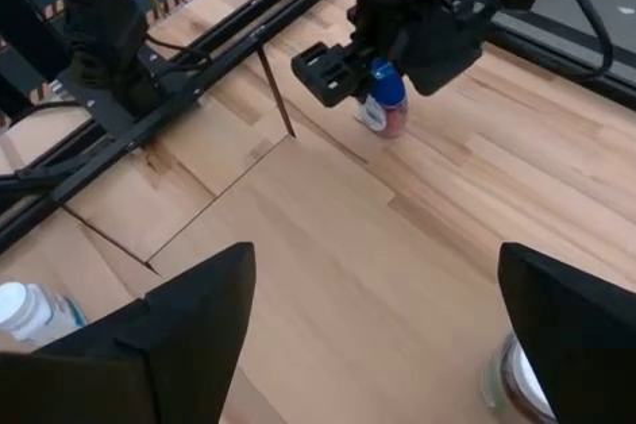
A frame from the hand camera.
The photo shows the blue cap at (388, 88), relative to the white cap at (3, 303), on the right.
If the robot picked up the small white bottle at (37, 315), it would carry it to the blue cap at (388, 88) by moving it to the right in the frame.
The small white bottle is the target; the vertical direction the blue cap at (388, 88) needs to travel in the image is down.
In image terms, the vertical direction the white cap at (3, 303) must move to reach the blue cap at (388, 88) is up.
